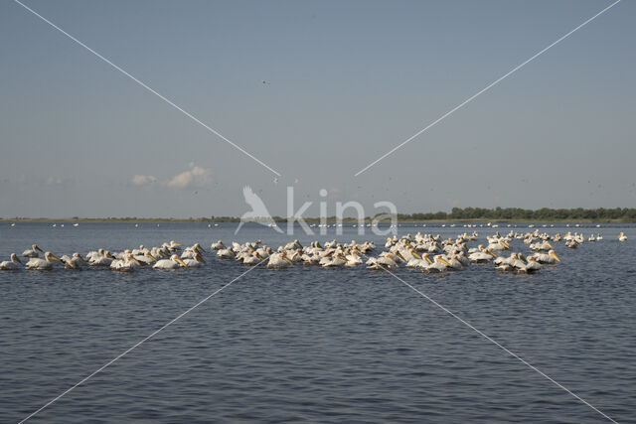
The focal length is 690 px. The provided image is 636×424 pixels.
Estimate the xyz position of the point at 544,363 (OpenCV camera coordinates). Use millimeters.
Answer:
(5827, 3919, 17797)

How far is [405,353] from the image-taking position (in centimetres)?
1895

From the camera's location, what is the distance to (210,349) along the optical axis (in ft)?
64.9

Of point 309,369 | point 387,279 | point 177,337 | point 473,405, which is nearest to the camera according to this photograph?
point 473,405

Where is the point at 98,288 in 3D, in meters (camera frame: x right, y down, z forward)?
(-11.51, 4.02, 36.28)

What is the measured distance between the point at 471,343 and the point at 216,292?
57.1 feet

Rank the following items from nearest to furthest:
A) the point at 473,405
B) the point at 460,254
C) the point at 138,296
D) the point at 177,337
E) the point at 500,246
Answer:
the point at 473,405, the point at 177,337, the point at 138,296, the point at 460,254, the point at 500,246

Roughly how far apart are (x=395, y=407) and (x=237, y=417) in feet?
10.5

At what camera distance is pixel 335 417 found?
13328mm

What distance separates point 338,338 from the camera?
21.5 m

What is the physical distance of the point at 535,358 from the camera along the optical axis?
60.3 ft

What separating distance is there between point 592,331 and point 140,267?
35151mm

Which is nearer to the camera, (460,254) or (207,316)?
(207,316)

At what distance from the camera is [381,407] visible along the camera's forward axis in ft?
45.9

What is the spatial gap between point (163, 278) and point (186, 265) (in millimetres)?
8097

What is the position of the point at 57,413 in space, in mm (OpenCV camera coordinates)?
(-5168, 3997, 13680)

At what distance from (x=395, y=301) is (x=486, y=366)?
1329 cm

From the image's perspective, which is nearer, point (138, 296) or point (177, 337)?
point (177, 337)

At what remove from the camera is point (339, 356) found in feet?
61.0

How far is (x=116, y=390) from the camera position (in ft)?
50.2

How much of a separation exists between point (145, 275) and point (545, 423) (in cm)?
3496

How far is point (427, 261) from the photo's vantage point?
152ft
